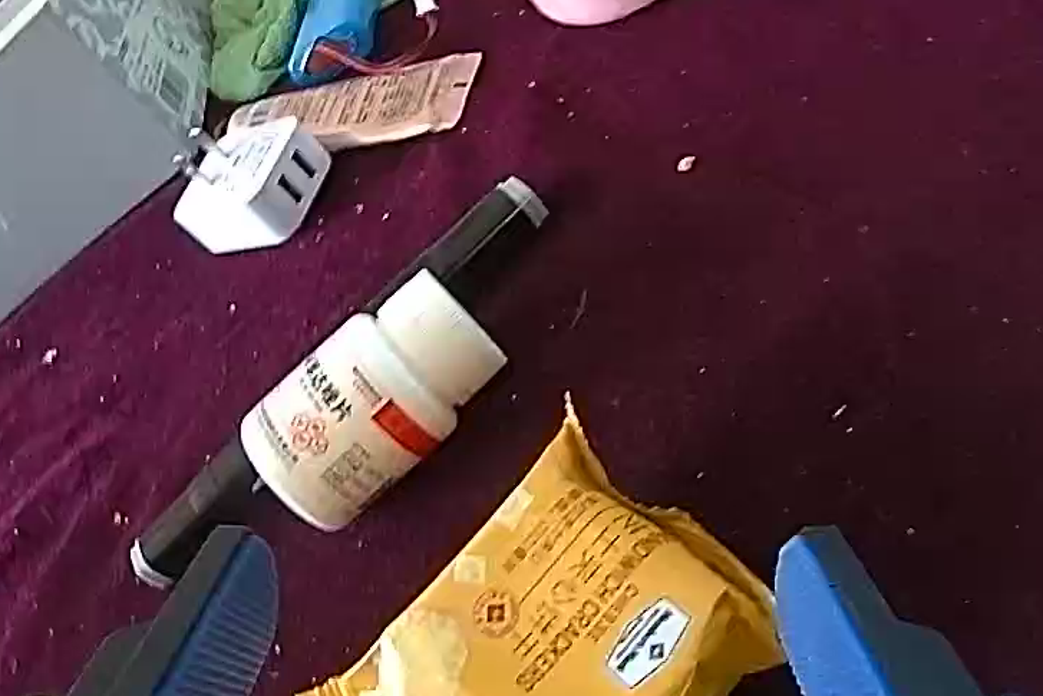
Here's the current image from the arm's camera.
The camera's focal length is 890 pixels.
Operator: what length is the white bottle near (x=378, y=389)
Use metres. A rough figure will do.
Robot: 0.06
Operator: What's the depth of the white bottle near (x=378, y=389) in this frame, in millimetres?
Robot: 184
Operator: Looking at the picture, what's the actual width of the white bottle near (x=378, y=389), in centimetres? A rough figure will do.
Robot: 3
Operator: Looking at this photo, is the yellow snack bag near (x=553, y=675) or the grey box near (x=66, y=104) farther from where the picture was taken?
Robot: grey box
